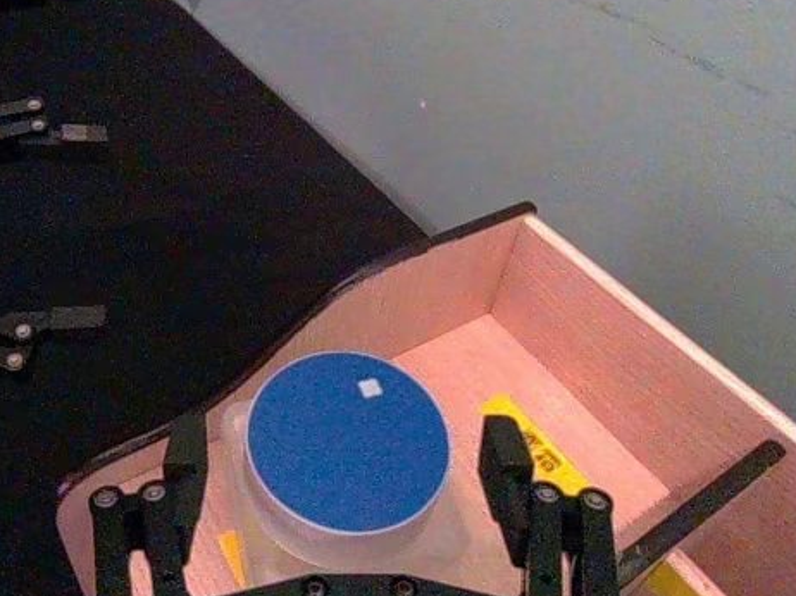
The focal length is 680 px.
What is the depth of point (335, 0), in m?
0.474
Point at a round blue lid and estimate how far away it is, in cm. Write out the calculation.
Position in the image: (345, 443)
Opposite edges: (251, 410), (444, 474)
Span in the image = sqrt((444 - 251)^2 + (474 - 410)^2) = 203 px
Physical span: about 4.6 cm
Distance = focal length * physical span / span in the image = 680 * 4.6 / 203 = 15.4 cm
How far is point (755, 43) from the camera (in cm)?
25.4
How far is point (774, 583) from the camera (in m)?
0.207
